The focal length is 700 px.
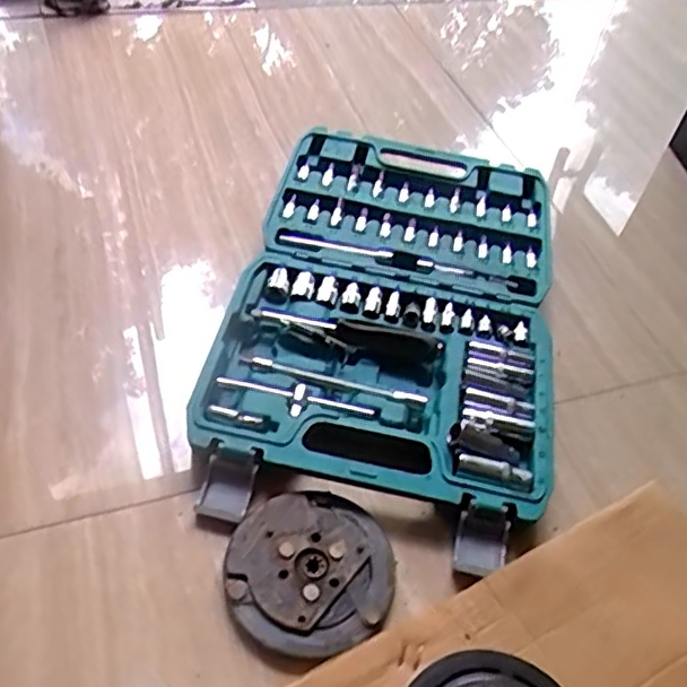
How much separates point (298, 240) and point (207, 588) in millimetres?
287

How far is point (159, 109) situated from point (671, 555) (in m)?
0.612

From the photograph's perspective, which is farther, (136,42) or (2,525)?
(136,42)

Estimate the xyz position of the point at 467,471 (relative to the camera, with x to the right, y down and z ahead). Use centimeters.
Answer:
(8.1, 8.4, 46.0)

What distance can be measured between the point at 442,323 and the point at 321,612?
0.237 meters

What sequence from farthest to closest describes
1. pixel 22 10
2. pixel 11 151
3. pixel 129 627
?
pixel 22 10
pixel 11 151
pixel 129 627

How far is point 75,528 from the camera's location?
435 mm

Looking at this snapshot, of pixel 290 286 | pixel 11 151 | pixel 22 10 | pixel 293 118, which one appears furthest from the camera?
pixel 22 10

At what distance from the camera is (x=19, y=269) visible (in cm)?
56.4

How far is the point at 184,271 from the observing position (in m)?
0.584

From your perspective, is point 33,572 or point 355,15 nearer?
point 33,572

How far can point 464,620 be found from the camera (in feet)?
1.347

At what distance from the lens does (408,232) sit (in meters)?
0.607

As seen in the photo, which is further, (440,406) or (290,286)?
(290,286)

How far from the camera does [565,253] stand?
25.82 inches

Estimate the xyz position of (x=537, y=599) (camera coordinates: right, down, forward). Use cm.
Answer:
(11.4, 15.1, 41.5)

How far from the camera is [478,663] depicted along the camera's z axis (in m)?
0.360

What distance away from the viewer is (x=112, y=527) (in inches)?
17.21

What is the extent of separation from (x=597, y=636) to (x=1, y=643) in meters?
0.334

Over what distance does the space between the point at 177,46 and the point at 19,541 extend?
1.951 feet

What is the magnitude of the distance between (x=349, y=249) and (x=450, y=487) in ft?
0.729

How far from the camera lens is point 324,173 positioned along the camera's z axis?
64.3 centimetres

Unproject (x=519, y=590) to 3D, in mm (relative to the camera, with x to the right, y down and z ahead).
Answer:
(105, 147, 420)
